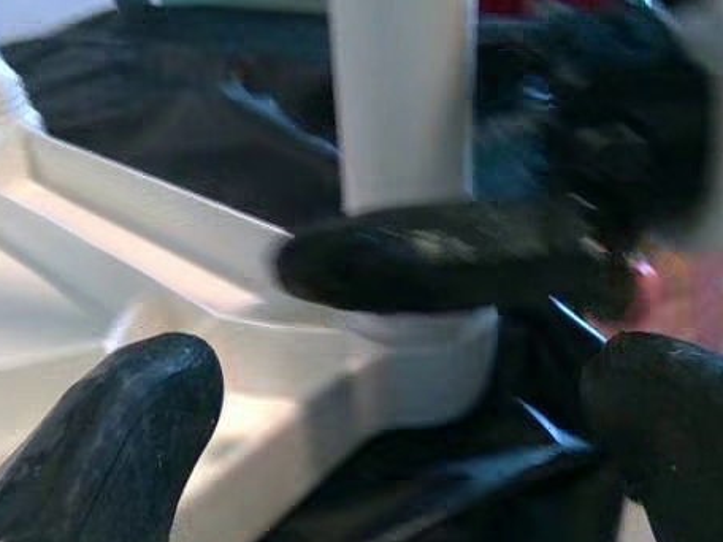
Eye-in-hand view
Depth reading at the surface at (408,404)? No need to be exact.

18cm

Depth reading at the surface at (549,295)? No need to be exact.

13cm

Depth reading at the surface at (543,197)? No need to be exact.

14cm

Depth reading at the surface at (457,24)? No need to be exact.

13cm

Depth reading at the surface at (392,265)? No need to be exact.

13cm

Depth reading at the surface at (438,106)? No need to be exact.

14cm

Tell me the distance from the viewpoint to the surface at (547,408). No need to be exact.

19cm

